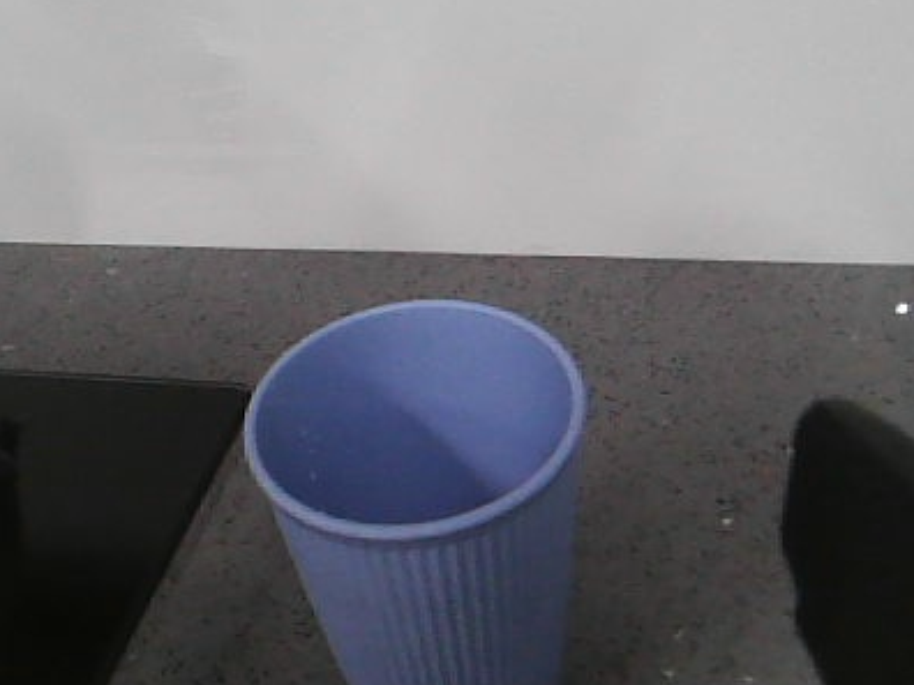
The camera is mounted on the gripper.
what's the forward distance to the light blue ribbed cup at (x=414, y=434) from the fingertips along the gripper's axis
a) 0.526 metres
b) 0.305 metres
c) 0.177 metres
c
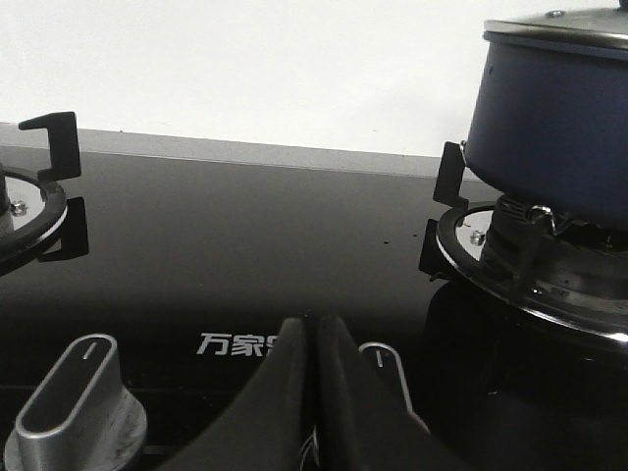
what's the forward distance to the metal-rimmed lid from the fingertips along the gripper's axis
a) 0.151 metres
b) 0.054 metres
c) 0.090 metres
a
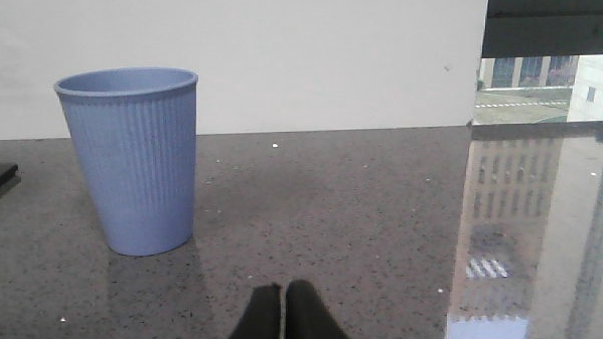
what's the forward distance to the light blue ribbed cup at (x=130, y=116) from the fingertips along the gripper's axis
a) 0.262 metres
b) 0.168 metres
b
